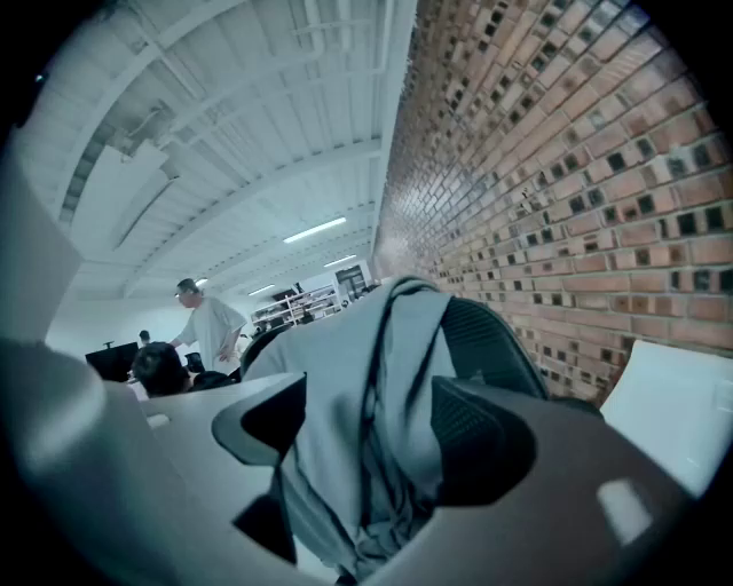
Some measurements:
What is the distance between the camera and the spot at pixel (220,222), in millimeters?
1885 millimeters

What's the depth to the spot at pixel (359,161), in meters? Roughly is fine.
2.01 meters

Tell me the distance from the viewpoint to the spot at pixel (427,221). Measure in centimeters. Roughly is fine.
151 centimeters

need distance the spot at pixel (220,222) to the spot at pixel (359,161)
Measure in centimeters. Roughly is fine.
211 centimeters

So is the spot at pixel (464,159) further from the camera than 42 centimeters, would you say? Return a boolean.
True

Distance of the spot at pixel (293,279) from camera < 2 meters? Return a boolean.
False

